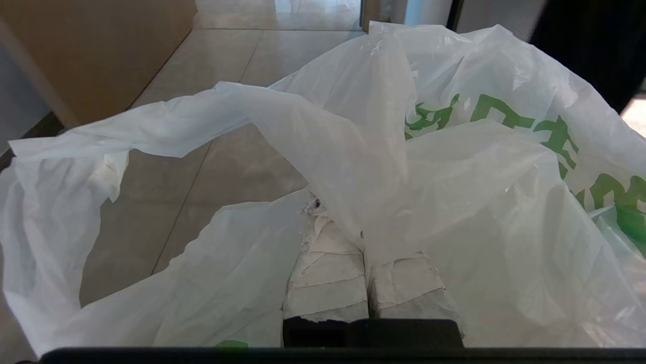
Prompt: Relative to pixel <148, 184>, how far back does pixel <151, 31> sit (mm)? Use a full sentence.
Response: The depth of pixel <151, 31> exceeds that of pixel <148, 184> by 418 mm.

Prompt: Camera distance of pixel <141, 227> (mm)? Use a full sentence.
Response: Along the camera's viewing axis, pixel <141, 227> is 912 mm out.

Prompt: Pixel <173, 17> vs pixel <252, 182>: how much deeper into the scene is the first (mm)? Use a full sentence.
Response: The range offset of pixel <173, 17> beyond pixel <252, 182> is 600 mm.

Prompt: How far is pixel <457, 19> from where the picture was taken (mm)? Use a full sentence.
Response: Measured from the camera, pixel <457, 19> is 1052 mm away.

Prompt: Between pixel <252, 182> and pixel <173, 17>, how far is it (mm)? Use a full sentence.
Response: The distance of pixel <173, 17> from pixel <252, 182> is about 1149 mm.

